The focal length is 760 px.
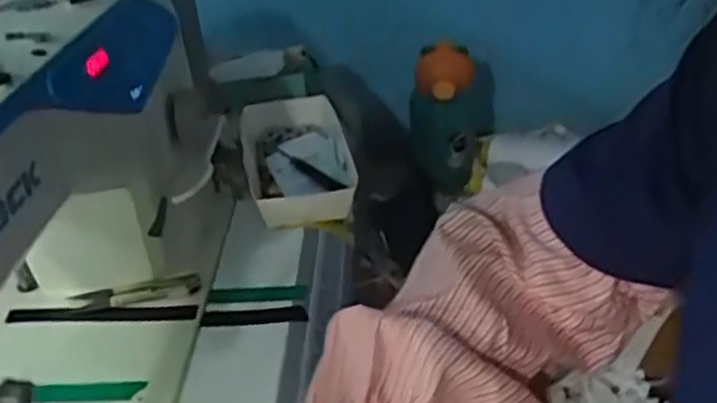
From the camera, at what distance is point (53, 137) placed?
0.454 metres

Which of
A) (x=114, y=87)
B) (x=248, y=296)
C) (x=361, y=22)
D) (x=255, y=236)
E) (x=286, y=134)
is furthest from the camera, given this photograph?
(x=361, y=22)

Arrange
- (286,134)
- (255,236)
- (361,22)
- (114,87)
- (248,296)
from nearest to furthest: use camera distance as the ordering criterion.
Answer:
(114,87) < (248,296) < (255,236) < (286,134) < (361,22)

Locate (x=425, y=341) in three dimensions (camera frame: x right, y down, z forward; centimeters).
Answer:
(3.2, 6.8, 36.9)

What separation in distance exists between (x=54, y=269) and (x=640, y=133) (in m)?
0.475

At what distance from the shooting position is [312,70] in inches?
37.76

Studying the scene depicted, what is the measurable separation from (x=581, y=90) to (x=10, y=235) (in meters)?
0.909

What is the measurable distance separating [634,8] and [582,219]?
2.997 ft

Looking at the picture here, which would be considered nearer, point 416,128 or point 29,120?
point 29,120

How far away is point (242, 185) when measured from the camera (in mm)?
792

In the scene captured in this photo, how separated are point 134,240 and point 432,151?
0.448 meters

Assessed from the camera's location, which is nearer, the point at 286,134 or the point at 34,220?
the point at 34,220

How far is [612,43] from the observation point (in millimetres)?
1165

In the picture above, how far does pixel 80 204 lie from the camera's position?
1.778ft

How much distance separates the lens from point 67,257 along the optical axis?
636mm

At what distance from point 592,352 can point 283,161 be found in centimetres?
42.8

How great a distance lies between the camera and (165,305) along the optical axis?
611 mm

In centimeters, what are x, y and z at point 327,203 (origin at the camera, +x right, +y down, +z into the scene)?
(-2.8, 0.2, 68.1)

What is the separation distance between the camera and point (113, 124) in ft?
1.696

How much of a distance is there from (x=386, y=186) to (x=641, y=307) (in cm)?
69.8

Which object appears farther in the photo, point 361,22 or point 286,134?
point 361,22

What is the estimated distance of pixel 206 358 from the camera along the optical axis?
0.551 meters

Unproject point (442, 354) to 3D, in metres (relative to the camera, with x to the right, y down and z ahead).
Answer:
(0.040, 0.073, 0.363)
